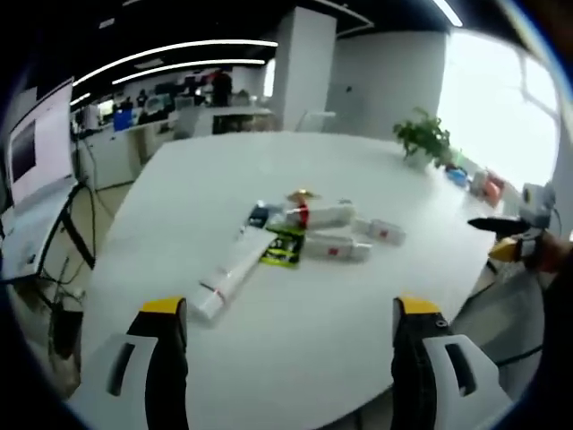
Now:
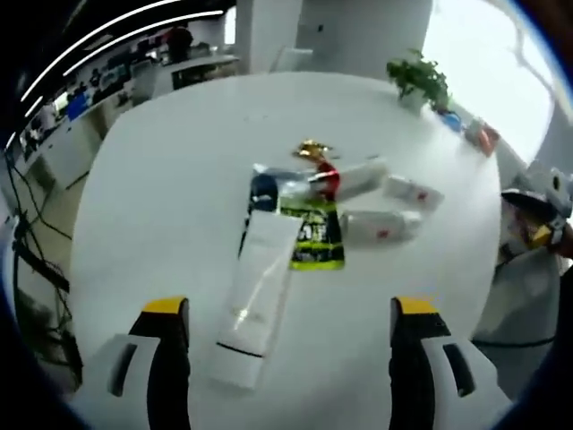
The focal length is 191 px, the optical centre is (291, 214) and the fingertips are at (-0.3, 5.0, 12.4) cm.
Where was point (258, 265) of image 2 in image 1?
[237, 254]
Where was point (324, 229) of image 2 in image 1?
[291, 244]
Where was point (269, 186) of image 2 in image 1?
[263, 214]
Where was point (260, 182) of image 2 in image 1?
[258, 211]
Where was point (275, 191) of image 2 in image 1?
[266, 217]
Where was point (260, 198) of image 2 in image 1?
[255, 220]
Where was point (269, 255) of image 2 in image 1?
[246, 250]
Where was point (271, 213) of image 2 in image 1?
[258, 228]
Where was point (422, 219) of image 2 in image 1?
[371, 247]
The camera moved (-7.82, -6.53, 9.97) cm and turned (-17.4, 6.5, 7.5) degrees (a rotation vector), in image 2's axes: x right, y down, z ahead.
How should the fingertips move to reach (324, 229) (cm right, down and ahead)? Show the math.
Same point in image 1: (291, 244)
Lens distortion: small
With the camera's turn undone = (291, 244) rotated by (17.4, -6.5, -7.5) degrees = (269, 187)
Disparity in x = 269 − 324 = -55 px
Pixels from centre = 269 − 291 = -22 px
Depth = (focal length × move right − pixels from centre × move ahead) ÷ disparity = (191 × (-7.82) − (-22) × 9.97) ÷ (-55) = (-1493.62 − (-219.34)) ÷ (-55) = -1274.28 ÷ (-55) = 23.2 cm
Right of the camera = (x − centre x) × depth ÷ focal length = (324 − 291) × 23.2 ÷ 191 = 4.0 cm
Down from the camera = (y − centre y) × depth ÷ focal length = (229 − 214) × 23.2 ÷ 191 = 1.8 cm
From the fingertips = (right, down, depth) − fingertips = (4.0, 1.8, 23.2) − (-0.3, 5.0, 12.4) = (4.3, -3.2, 10.8) cm
Between the fingers? no
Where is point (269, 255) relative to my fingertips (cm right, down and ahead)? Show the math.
Same point in image 1: (246, 250)
Lens distortion: small
With the camera's turn undone = (246, 250) rotated by (17.4, -6.5, -7.5) degrees = (225, 199)
Disparity in y = 199 − 255 = -56 px
Pixels from centre = 199 − 214 = -15 px
Depth = (focal length × move down − pixels from centre × move ahead) ÷ disparity = (191 × (-6.53) − (-15) × 9.97) ÷ (-56) = (-1247.23 − (-149.55)) ÷ (-56) = -1097.68 ÷ (-56) = 19.6 cm
Right of the camera = (x − centre x) × depth ÷ focal length = (269 − 291) × 19.6 ÷ 191 = -2.3 cm
Down from the camera = (y − centre y) × depth ÷ focal length = (255 − 214) × 19.6 ÷ 191 = 4.2 cm
From the fingertips = (right, down, depth) − fingertips = (-2.3, 4.2, 19.6) − (-0.3, 5.0, 12.4) = (-2.0, -0.8, 7.2) cm
Between the fingers? no
